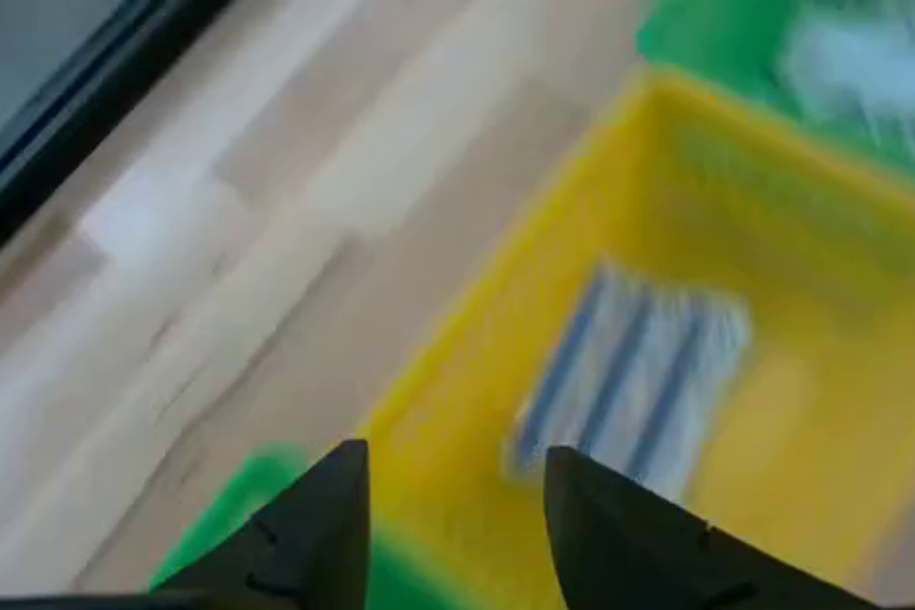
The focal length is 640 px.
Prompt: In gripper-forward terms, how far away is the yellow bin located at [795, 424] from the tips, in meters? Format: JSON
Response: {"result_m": 0.086}

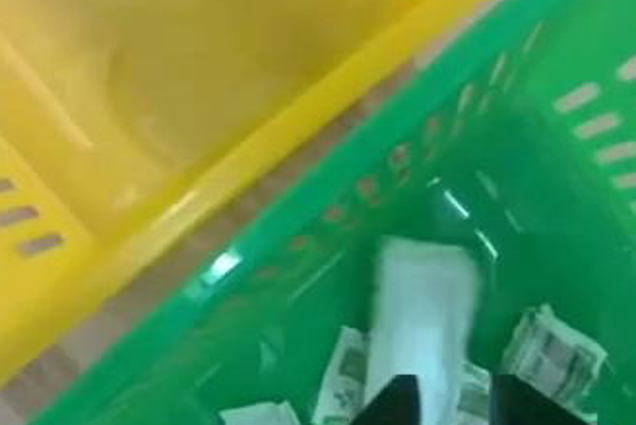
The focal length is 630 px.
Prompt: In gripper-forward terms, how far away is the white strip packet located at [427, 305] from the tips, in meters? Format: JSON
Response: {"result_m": 0.033}

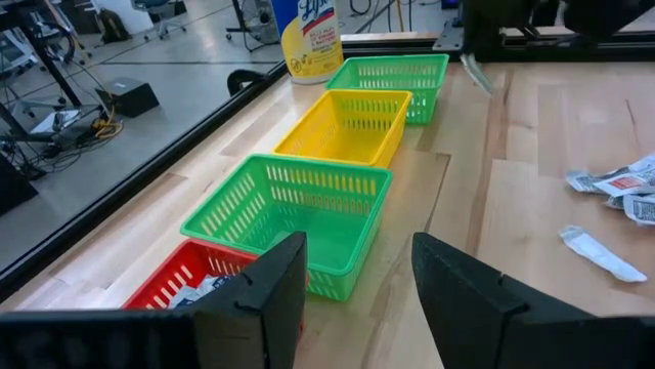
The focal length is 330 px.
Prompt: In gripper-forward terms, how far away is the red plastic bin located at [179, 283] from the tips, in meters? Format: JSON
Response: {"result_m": 0.114}

